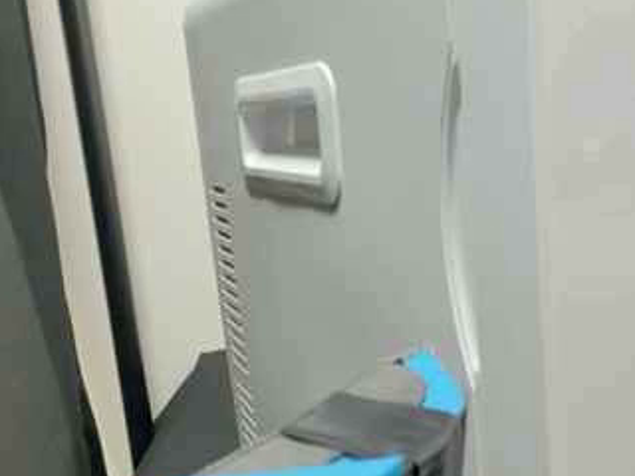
<question>Looking at this photo, what's the depth of the spot at column 155, row 250 (millimetres)? Use a full sentence.</question>
<answer>The depth at the spot at column 155, row 250 is 1090 millimetres.</answer>
<question>Estimate how far from the lens the spot at column 102, row 147 is. [millimetres] Use a full sentence.</question>
<answer>The camera is separated from the spot at column 102, row 147 by 1066 millimetres.</answer>
<question>What's the depth to the spot at column 195, row 306 (millimetres)? Use a full sentence.</question>
<answer>The depth at the spot at column 195, row 306 is 1090 millimetres.</answer>
<question>How much is the distance from the spot at column 102, row 147 to the spot at column 155, row 250 (millimetres)? Use a full sentence.</question>
<answer>A string stretched from the spot at column 102, row 147 to the spot at column 155, row 250 would measure 139 millimetres.</answer>
<question>Could you tell me how far apart the spot at column 195, row 306 and the spot at column 90, row 8 really are (millimetres)? Use a full sentence.</question>
<answer>A straight line from the spot at column 195, row 306 to the spot at column 90, row 8 would be 374 millimetres long.</answer>
<question>Along the viewing direction, how far away is the spot at column 147, row 118 (millimetres)? Use a full sentence.</question>
<answer>The depth at the spot at column 147, row 118 is 1067 millimetres.</answer>
<question>Where along the depth axis is the spot at column 157, row 348, counting from the camera (millimetres)? Use a full sentence.</question>
<answer>The depth at the spot at column 157, row 348 is 1108 millimetres.</answer>
<question>the spot at column 112, row 187 further than 600 millimetres from cam</question>
<answer>yes</answer>
